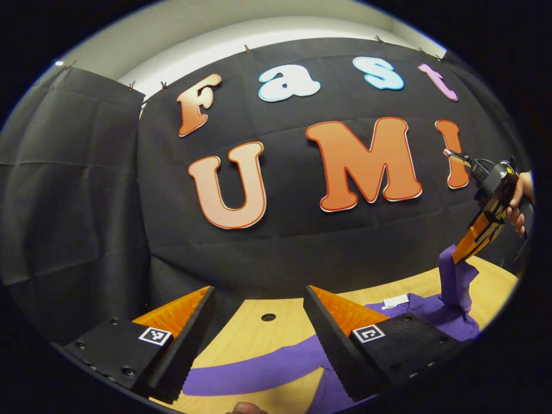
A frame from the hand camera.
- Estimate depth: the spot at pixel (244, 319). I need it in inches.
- 23.7 inches
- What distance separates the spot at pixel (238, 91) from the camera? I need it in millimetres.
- 686 millimetres
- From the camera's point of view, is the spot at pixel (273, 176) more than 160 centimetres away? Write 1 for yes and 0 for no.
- 0
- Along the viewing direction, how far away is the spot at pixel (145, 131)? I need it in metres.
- 0.826 metres
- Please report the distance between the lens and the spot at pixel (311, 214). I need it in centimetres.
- 66.0 centimetres
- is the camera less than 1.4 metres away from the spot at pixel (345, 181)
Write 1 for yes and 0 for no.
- 1
